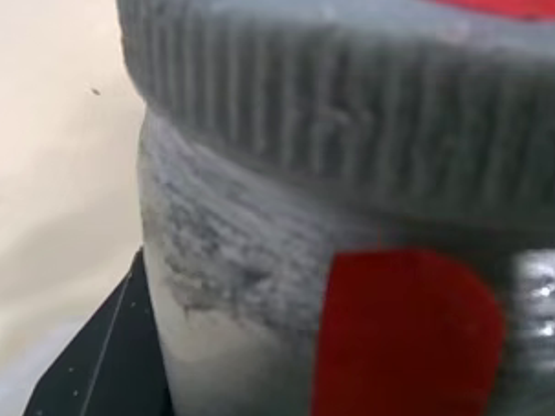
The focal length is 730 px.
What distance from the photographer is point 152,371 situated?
6.7 cm

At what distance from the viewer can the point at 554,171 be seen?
0.049 meters

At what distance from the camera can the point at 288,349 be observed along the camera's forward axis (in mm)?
56

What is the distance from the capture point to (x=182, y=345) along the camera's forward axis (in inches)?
2.36

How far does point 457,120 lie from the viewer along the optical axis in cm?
4.8

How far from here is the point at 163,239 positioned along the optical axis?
59mm

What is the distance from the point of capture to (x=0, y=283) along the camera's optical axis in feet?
0.852

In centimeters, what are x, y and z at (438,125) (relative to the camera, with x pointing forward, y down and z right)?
(4.8, -0.6, 1.1)

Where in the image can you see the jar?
[438,405]

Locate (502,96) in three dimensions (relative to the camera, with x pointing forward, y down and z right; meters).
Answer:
(0.046, -0.007, 0.015)

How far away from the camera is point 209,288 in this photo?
0.057 metres
